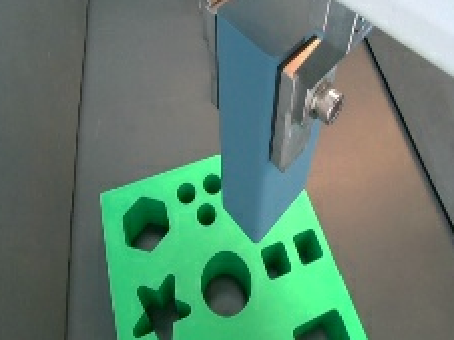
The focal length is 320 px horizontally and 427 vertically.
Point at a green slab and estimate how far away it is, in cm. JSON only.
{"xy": [298, 296], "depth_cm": 32.4}
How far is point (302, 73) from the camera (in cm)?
11.1
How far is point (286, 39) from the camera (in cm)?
11.6
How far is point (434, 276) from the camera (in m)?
0.397
